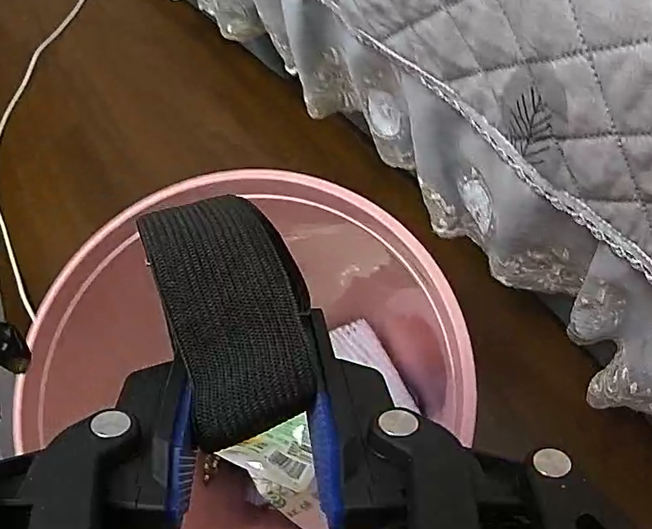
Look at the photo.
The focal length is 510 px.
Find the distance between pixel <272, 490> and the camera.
about 0.355m
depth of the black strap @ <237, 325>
about 0.104m
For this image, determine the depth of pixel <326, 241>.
about 0.300m
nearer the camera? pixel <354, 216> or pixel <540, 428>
pixel <354, 216>
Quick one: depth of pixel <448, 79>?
about 0.257m
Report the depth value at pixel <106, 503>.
about 0.061m
